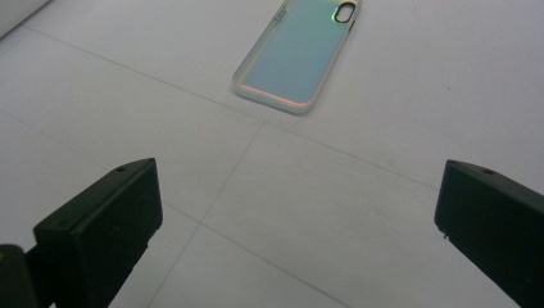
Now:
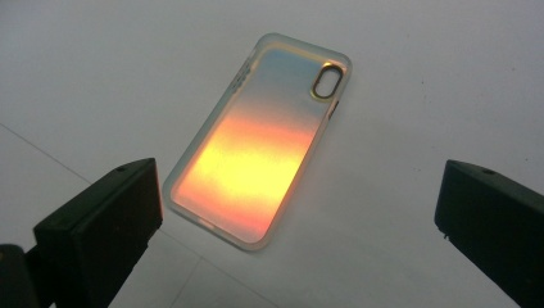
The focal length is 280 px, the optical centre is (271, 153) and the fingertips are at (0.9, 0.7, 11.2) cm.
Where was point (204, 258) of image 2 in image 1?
[266, 121]
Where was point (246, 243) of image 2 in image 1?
[298, 106]
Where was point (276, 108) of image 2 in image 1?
[308, 31]
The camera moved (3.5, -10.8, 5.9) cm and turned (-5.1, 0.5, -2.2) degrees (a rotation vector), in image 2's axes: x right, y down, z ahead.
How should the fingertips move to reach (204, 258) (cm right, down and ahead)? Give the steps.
In image 1: (266, 121)
Lens distortion: small
Without the rotation = (266, 121) rotated by (5.1, -0.5, 2.2) degrees = (265, 95)
Parallax in y = 95 - 258 = -163 px
Pixels from centre = 95 - 153 = -58 px
Depth = (focal length · move down - pixels from centre · move ahead) / parallax = (280 · (-10.8) - (-58) · 5.9) / (-163) = (-3024 - (-342.2)) / (-163) = -2681.8 / (-163) = 16.5 cm
Right of the camera = (x - centre x) · depth / focal length = (204 - 271) · 16.5 / 280 = -3.9 cm
Down from the camera = (y - centre y) · depth / focal length = (258 - 153) · 16.5 / 280 = 6.2 cm
Offset = (right, down, depth) - fingertips = (-3.9, 6.2, 16.5) - (0.9, 0.7, 11.2) = (-4.8, 5.5, 5.3) cm
Would the fingertips close on that exact spot? no
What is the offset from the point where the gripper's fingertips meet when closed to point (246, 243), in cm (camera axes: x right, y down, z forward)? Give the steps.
In image 1: (298, 106)
Lens distortion: small
Without the rotation = (298, 106) rotated by (5.1, -0.5, 2.2) degrees = (298, 81)
Parallax in y = 81 - 243 = -162 px
Pixels from centre = 81 - 153 = -72 px
Depth = (focal length · move down - pixels from centre · move ahead) / parallax = (280 · (-10.8) - (-72) · 5.9) / (-162) = (-3024 - (-424.8)) / (-162) = -2599.2 / (-162) = 16.0 cm
Right of the camera = (x - centre x) · depth / focal length = (246 - 271) · 16.0 / 280 = -1.4 cm
Down from the camera = (y - centre y) · depth / focal length = (243 - 153) · 16.0 / 280 = 5.1 cm
Offset = (right, down, depth) - fingertips = (-1.4, 5.1, 16.0) - (0.9, 0.7, 11.2) = (-2.3, 4.4, 4.8) cm
Would the fingertips close on that exact spot? no
